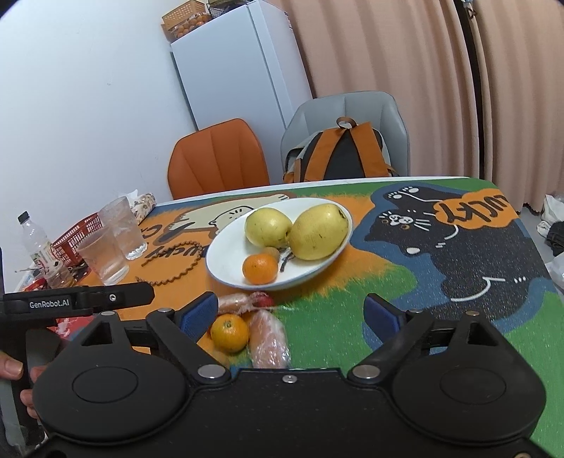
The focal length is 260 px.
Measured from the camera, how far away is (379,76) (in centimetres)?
123.2

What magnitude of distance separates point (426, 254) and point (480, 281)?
8.2 cm

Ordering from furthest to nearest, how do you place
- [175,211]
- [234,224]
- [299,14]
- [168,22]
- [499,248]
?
[299,14] > [168,22] > [175,211] > [234,224] > [499,248]

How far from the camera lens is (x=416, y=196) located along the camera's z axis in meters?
0.425

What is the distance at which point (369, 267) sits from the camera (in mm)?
311

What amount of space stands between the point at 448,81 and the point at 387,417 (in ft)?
5.282

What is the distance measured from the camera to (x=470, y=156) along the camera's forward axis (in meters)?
1.259

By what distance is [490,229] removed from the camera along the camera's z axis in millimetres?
295

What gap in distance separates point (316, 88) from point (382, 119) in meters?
0.824

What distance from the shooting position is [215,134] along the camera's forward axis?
118.1 centimetres

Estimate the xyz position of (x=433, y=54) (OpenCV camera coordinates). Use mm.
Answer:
(789, -980, 1037)

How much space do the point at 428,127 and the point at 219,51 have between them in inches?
47.33

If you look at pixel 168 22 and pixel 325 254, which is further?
pixel 168 22

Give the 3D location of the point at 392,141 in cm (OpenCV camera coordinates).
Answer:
(31.6, -28.1, 73.4)

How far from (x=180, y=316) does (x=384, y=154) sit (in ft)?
2.517

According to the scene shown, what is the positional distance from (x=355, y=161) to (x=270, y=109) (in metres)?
0.583

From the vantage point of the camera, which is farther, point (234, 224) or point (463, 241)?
point (234, 224)

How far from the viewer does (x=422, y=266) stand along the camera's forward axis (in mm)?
285

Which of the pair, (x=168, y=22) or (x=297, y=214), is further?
(x=168, y=22)

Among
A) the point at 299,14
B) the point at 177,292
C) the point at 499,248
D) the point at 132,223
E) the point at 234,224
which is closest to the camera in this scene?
the point at 499,248

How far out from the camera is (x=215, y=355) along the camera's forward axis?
25.3cm

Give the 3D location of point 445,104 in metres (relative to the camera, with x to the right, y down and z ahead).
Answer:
(0.891, -0.731, 1.186)

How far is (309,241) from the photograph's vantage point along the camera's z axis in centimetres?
31.1
